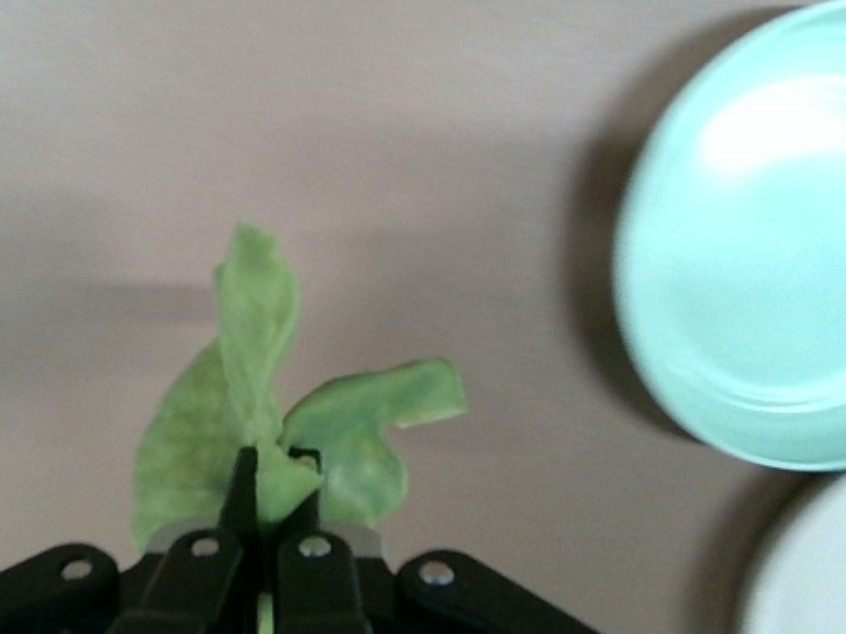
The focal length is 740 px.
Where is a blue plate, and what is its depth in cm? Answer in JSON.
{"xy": [769, 265], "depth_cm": 31.9}
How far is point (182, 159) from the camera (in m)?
0.290
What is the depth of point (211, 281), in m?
0.300
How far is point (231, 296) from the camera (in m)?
0.148
